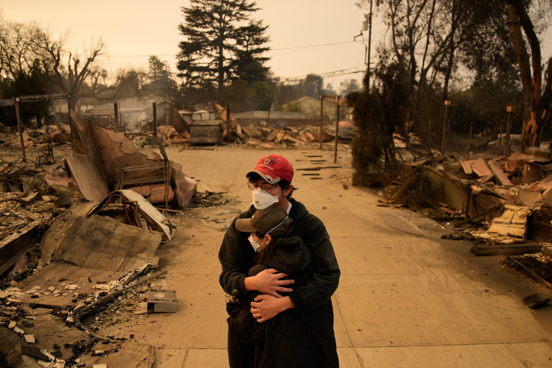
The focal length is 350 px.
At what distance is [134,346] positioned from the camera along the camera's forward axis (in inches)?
109

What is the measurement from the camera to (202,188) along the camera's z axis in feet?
28.3

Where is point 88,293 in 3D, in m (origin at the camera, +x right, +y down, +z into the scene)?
(-1.87, 1.09, 3.50)

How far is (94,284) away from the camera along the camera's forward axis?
3.70 metres

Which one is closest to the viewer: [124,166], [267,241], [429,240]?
[267,241]

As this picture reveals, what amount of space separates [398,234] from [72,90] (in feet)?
111

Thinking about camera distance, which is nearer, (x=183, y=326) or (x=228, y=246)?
(x=228, y=246)

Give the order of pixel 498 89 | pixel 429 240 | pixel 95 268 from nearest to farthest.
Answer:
pixel 95 268
pixel 429 240
pixel 498 89

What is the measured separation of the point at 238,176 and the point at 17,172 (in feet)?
19.7

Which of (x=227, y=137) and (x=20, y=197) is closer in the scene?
(x=20, y=197)

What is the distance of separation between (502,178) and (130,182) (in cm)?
836

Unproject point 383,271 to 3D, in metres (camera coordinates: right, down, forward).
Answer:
(1.41, 1.16, 4.63)

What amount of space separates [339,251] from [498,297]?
2.07 meters

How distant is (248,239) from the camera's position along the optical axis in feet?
5.90

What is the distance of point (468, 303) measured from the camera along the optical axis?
3834 millimetres

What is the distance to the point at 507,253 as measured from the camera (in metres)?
5.18

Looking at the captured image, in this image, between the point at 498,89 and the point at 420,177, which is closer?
the point at 420,177

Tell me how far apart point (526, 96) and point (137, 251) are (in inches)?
561

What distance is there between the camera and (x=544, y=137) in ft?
72.2

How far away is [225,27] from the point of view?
37.6 m

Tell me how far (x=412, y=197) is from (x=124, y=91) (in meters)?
39.8

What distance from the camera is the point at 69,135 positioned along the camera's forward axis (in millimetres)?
16078

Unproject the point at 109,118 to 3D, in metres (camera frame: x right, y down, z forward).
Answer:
(-13.64, -5.39, 28.84)
